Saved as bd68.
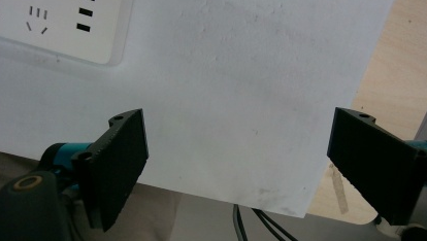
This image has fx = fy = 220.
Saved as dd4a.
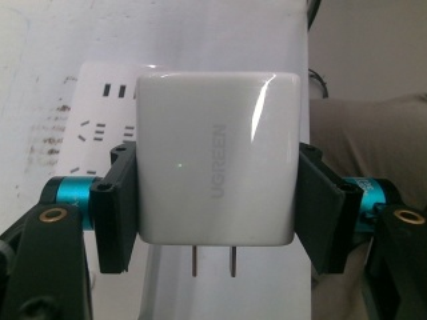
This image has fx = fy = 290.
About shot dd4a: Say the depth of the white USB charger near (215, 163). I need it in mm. Roughly 89 mm from the viewpoint.
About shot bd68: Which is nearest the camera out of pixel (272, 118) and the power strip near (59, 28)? The nearer one is the power strip near (59, 28).
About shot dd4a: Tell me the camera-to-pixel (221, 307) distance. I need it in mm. It's about 229 mm away.
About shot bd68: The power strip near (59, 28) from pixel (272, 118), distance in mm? Just about 237 mm.
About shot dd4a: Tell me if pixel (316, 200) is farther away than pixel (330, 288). No
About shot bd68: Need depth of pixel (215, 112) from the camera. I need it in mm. Looks like 261 mm.
